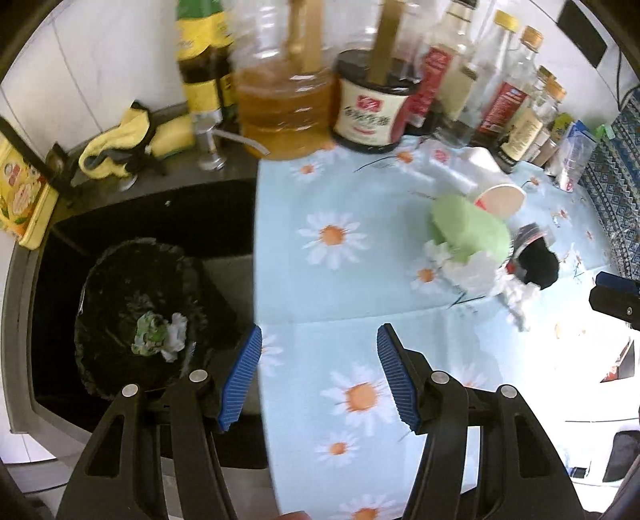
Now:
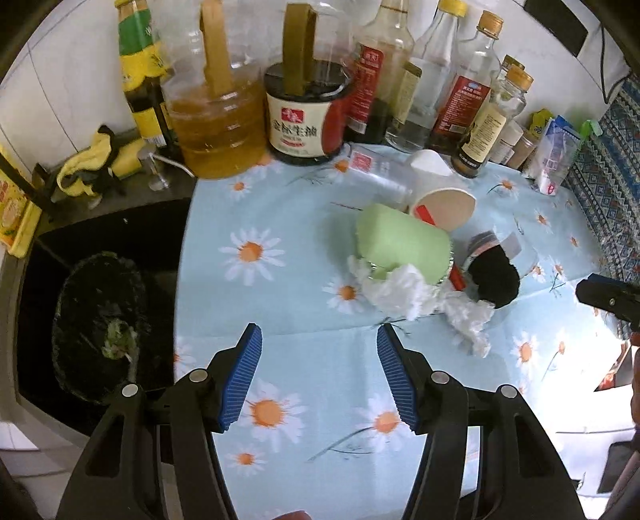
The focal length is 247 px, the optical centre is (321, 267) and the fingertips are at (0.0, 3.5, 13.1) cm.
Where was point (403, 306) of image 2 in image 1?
[488, 284]
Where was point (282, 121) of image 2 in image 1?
[356, 108]
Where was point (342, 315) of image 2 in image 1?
[423, 296]
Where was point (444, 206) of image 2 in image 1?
[497, 200]
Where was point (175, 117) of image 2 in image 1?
[245, 90]
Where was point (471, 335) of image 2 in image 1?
[522, 313]
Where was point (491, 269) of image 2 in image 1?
[537, 257]
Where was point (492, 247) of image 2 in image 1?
[538, 238]
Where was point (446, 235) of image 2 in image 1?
[505, 226]
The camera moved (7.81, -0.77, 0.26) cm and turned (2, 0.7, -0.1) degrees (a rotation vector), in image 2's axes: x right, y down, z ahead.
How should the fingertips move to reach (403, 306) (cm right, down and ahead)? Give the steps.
Same point in image 1: (488, 284)
Lens distortion: too large to triangulate
Depth ≈ 17.8 cm
Right of the camera ≈ 6.2 cm
Down from the camera ≈ 2.9 cm
Offset = (right, down, depth) - fingertips = (6.2, 2.9, 17.8) - (0.0, 3.5, 13.1) = (6.2, -0.6, 4.7) cm
Would closing now pinch that exact spot? no
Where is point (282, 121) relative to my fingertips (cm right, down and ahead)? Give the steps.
Same point in image 1: (356, 108)
Lens distortion: too large to triangulate
Depth ≈ 23.1 cm
Right of the camera ≈ -4.2 cm
Down from the camera ≈ -15.8 cm
Offset = (right, down, depth) - fingertips = (-4.2, -15.8, 23.1) - (0.0, 3.5, 13.1) = (-4.2, -19.3, 10.0) cm
Would closing now pinch that exact spot? no
